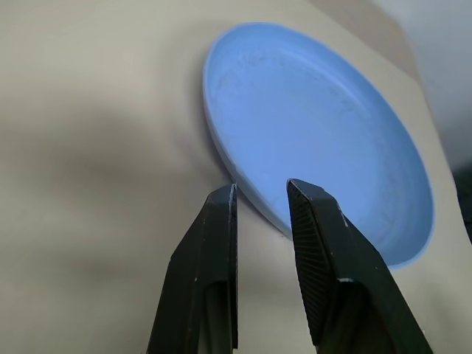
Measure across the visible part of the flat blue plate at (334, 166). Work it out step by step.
Physical span ≈ 19.1 cm
Edges: (212, 45), (421, 253)
Apparent span = √((421 − 212)² + (253 − 45)²) = 295 px
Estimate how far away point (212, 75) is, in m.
0.18
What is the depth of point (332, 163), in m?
0.22
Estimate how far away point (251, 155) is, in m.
0.18
